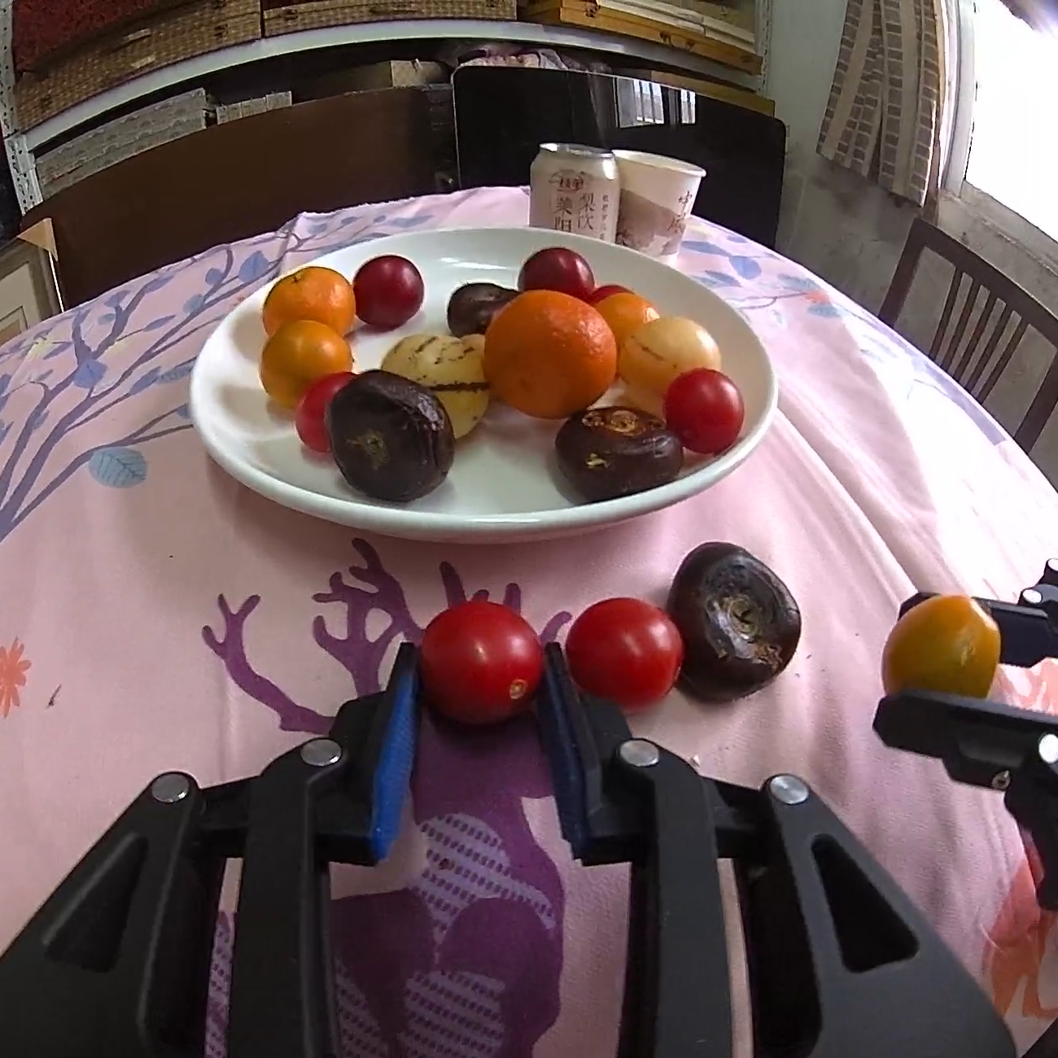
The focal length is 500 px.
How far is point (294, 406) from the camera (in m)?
0.189
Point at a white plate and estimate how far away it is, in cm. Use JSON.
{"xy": [486, 522], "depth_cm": 12.2}
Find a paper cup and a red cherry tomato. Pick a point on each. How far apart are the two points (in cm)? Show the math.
Paper cup: pixel (661, 204), depth ≈ 28.7 cm
Red cherry tomato: pixel (478, 652), depth ≈ 10.8 cm
Gap in the image plane ≈ 29.7 cm
Depth gap = 28.7 - 10.8 = 17.9 cm
Distance = sqrt(gap in the image plane^2 + depth gap^2) = sqrt(29.7^2 + 17.9^2) = 34.7 cm
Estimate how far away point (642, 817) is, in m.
0.068
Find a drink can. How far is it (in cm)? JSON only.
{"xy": [573, 192], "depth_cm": 27.4}
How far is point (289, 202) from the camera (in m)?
0.802
